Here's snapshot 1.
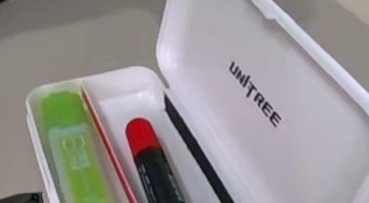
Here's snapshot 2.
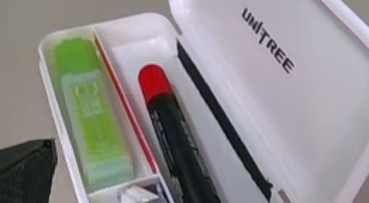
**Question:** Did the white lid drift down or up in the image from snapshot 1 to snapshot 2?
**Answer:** up

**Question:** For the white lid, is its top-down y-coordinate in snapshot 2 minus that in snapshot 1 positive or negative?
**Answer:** negative

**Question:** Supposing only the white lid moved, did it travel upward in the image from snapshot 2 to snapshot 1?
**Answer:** no

